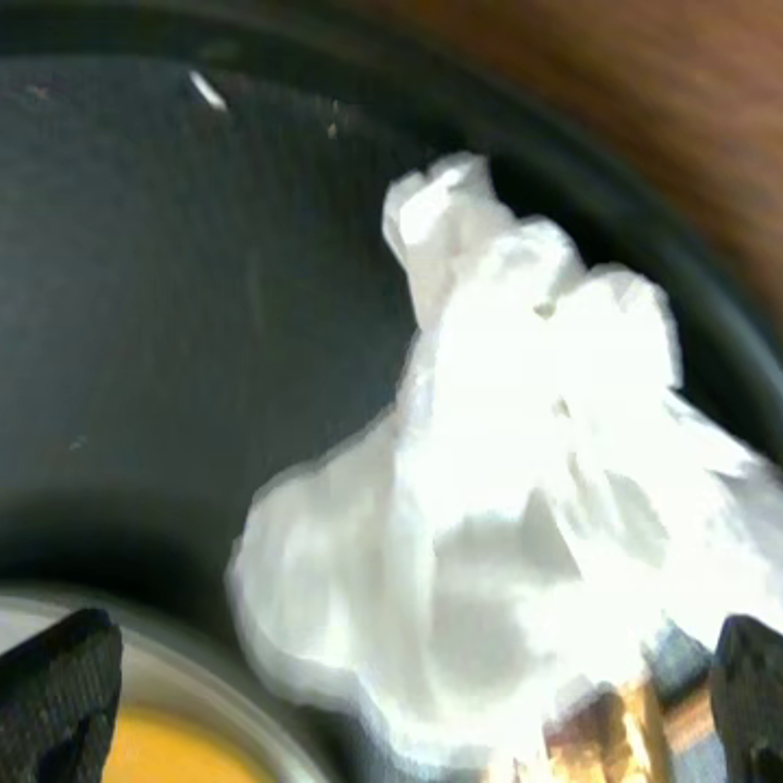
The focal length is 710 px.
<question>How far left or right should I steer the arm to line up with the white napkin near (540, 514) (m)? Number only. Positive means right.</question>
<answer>+0.023</answer>
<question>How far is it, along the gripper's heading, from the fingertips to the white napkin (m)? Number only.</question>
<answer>0.033</answer>
